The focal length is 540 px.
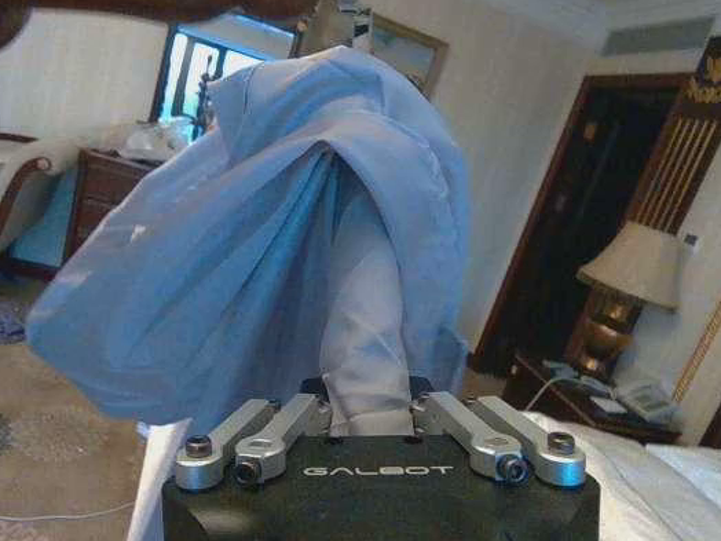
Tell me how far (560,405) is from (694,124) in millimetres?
1528

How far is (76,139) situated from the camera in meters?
2.624

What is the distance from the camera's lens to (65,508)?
163.7 cm

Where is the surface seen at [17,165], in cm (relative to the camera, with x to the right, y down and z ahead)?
(-147.5, -45.0, 223.6)

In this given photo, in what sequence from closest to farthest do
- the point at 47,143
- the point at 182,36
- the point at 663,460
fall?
1. the point at 663,460
2. the point at 47,143
3. the point at 182,36

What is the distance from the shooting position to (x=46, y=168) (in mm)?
2259

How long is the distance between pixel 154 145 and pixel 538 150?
2.446 metres

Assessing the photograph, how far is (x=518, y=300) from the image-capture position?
378.9 centimetres

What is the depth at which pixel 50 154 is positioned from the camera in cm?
227.2

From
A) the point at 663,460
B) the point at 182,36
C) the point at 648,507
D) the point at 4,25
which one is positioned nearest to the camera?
the point at 4,25

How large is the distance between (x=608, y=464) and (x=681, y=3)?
253.7 centimetres

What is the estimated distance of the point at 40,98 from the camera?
2.795m

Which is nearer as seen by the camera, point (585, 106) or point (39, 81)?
point (39, 81)

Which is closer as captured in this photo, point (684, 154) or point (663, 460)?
point (663, 460)

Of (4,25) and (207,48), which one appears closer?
(4,25)

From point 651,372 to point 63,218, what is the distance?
316.8 cm

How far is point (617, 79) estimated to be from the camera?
3236 millimetres

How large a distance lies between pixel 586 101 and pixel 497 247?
1.084 metres

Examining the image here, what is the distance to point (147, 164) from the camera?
2.640 m

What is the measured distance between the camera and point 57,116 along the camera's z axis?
9.316ft

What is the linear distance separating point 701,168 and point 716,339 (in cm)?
80.6

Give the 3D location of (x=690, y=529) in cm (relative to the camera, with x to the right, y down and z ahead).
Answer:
(82.7, 65.1, 140.2)

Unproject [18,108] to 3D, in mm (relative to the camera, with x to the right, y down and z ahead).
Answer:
(-1831, -871, 2782)
